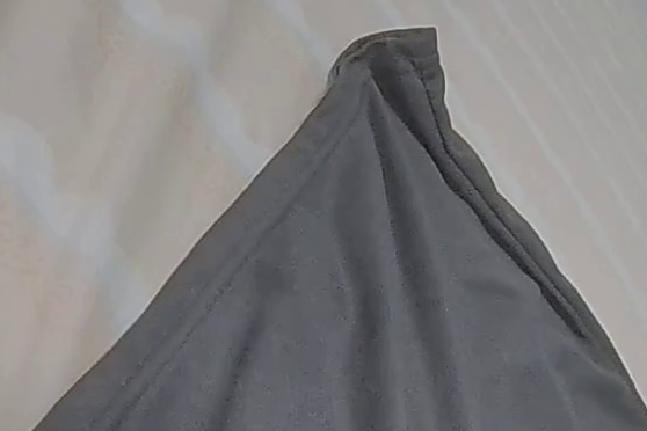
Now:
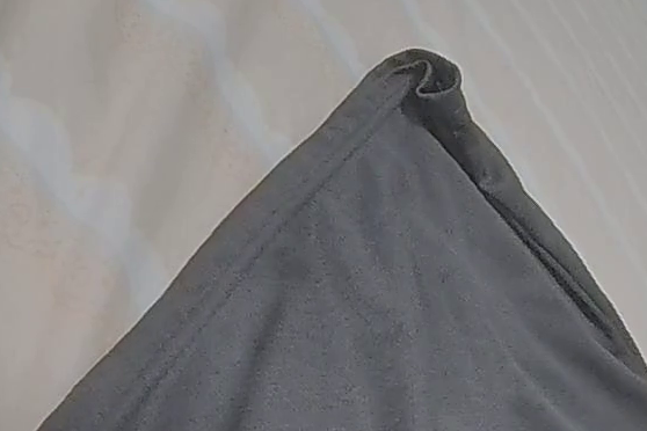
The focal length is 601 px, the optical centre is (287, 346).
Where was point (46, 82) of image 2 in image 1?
[29, 100]
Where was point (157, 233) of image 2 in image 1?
[138, 249]
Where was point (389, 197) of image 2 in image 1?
[370, 210]
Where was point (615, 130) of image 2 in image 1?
[600, 138]
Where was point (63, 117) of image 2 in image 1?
[45, 135]
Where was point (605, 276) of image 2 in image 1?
[589, 284]
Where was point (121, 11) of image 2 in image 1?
[103, 27]
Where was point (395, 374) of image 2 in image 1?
[376, 386]
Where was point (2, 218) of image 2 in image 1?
out of view
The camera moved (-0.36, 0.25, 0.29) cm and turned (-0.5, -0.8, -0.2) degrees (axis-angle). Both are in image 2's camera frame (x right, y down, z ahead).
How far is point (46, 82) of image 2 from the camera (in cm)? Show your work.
Match in image 1: (29, 100)
Lens distortion: too large to triangulate
Depth ≈ 16.0 cm
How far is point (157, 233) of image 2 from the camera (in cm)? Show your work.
Match in image 1: (138, 249)
Lens distortion: small
Without the rotation = (138, 249) rotated by (0.5, 0.8, 0.2) degrees = (147, 243)
Shift in x = 147 - 157 = -10 px
Pixels from centre = 147 - 287 = -140 px
Depth = (focal length * move right - pixels from centre * move ahead) / shift = (601 * (-0.36) - (-140) * 0.29) / (-10) = (-216.36 - (-40.6)) / (-10) = -175.76 / (-10) = 17.6 cm
